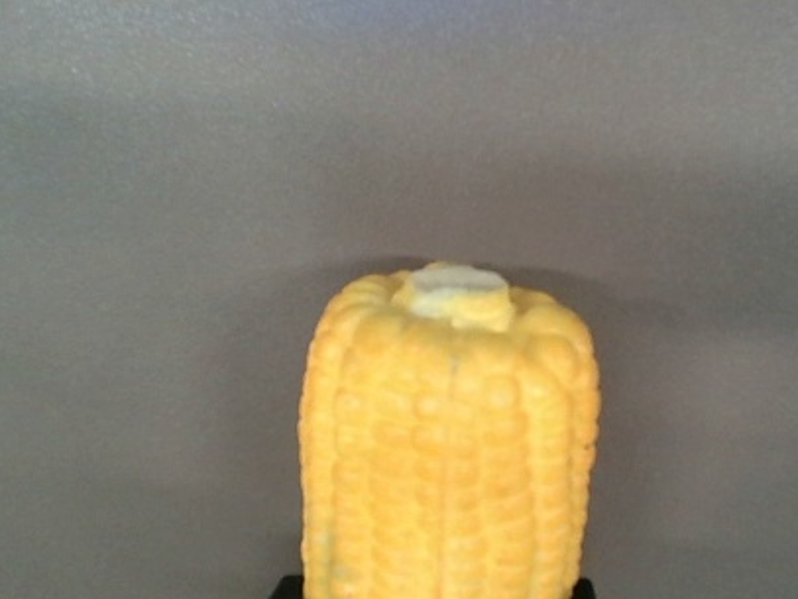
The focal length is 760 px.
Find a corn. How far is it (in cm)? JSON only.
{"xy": [449, 417], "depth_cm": 11.2}
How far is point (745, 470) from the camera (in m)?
0.161
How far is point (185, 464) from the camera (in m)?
0.166
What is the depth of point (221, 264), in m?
0.152
